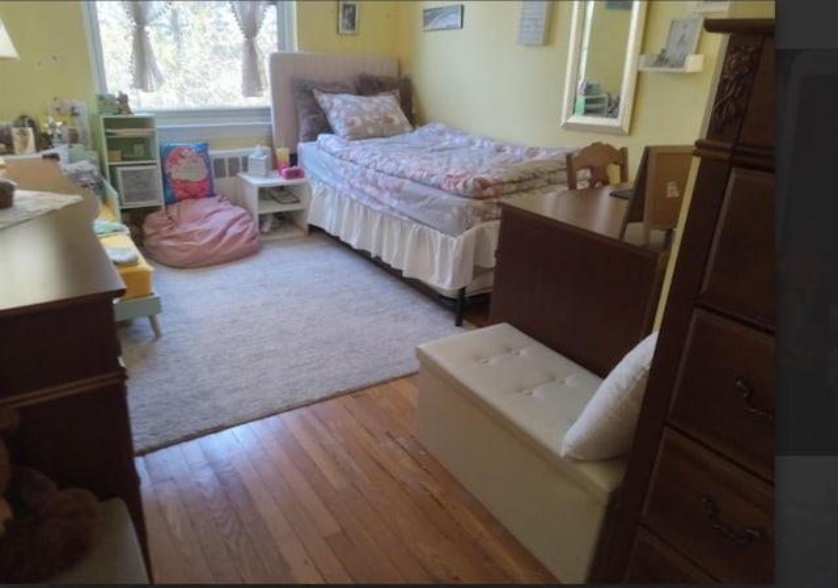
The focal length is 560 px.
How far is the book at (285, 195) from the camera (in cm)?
425.4
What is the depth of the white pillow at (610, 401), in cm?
127.8
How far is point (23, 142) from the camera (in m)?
3.180
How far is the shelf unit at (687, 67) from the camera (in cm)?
279.3
